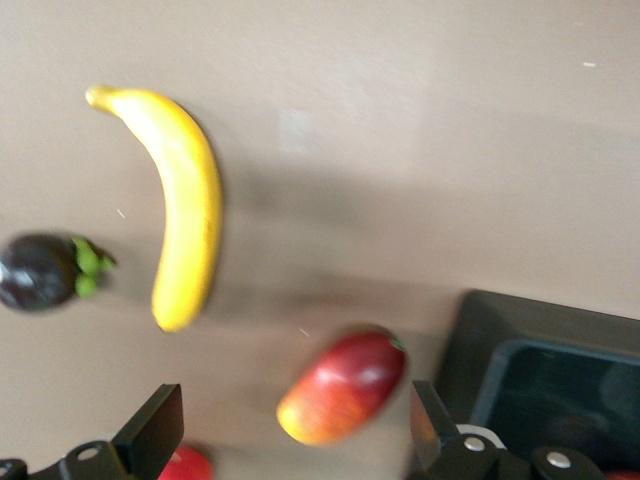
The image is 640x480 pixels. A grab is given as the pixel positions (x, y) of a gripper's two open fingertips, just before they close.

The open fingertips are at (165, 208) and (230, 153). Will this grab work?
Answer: Yes

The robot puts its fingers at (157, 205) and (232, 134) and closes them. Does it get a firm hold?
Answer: Yes

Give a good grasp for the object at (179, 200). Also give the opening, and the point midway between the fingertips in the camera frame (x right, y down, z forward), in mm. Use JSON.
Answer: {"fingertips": [[163, 208], [239, 189]], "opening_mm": 62, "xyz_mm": [-94, -35, 298]}

